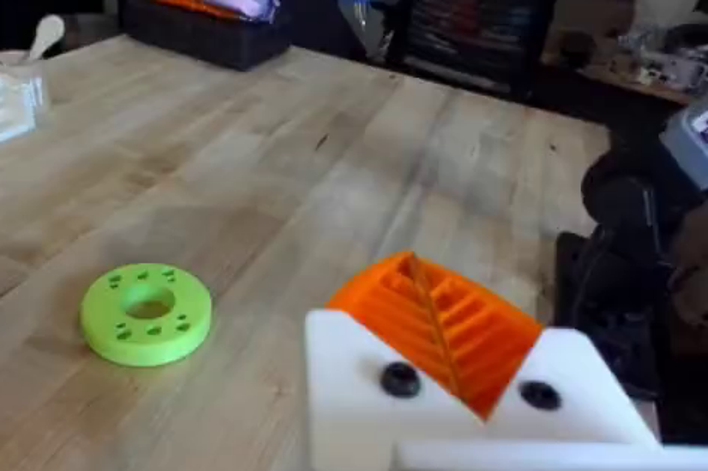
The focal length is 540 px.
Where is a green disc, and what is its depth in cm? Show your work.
Location: (147, 302)
Edge pixels: (81, 314), (211, 314)
Apparent size = 211 - 81 = 130 px
Actual size ≈ 8.9 cm
Depth = focal length × actual size / apparent size = 540 × 8.9 / 130 = 37.0 cm
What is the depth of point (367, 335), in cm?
13.0
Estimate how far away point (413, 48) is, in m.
2.28
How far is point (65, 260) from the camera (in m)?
0.45
